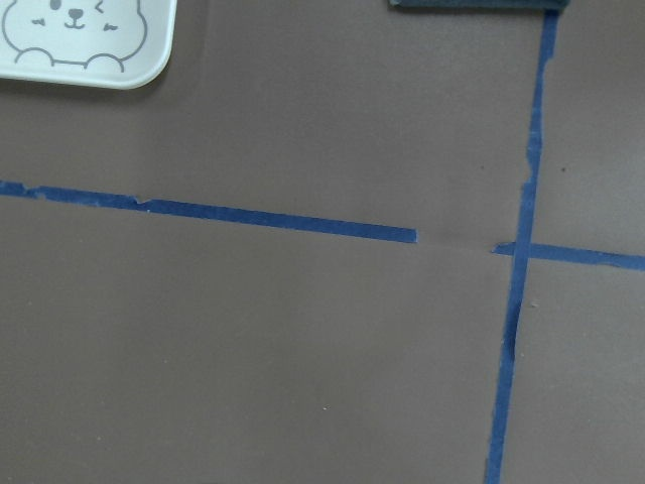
Looking at this photo, what's the depth of the point at (572,267) (cm)? Just the number.
31.8
how far away is the point at (189,359) from the camera in this shot
[cm] Just the number.
32.3
Between the point at (39,428) and the point at (163,115), how far is it (cm)? Just the number.
23.5
